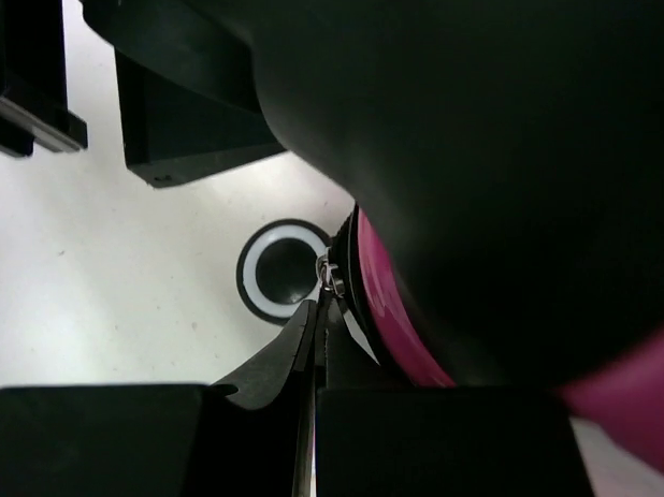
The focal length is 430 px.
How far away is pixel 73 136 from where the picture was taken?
11.5 centimetres

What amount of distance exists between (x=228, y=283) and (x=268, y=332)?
1.62 inches

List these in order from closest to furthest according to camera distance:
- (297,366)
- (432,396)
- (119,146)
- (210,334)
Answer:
(432,396) < (297,366) < (210,334) < (119,146)

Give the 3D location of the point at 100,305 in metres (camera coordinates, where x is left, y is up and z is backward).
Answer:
(0.150, -0.037, -0.274)

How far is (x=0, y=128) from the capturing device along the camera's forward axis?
98mm

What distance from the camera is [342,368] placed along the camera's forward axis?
86 millimetres

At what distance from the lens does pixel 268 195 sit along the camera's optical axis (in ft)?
0.925

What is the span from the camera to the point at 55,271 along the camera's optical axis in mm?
287

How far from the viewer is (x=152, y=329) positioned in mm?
263

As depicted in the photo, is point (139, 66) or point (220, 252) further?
point (220, 252)

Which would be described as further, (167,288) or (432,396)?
(167,288)

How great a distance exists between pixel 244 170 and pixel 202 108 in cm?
17.7

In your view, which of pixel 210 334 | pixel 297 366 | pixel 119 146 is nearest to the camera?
pixel 297 366

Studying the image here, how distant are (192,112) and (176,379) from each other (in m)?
0.184

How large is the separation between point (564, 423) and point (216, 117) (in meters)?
0.109

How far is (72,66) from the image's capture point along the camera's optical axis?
351 millimetres

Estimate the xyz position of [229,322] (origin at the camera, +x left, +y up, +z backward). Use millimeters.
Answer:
(62, -45, -257)

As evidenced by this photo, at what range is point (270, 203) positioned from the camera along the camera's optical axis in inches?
11.02

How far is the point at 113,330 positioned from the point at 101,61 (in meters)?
0.226

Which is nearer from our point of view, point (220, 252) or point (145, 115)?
point (145, 115)

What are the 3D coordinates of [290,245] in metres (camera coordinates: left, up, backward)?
(0.022, 0.002, -0.226)

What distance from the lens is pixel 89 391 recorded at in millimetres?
34

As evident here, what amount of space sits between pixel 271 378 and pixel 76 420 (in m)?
0.051
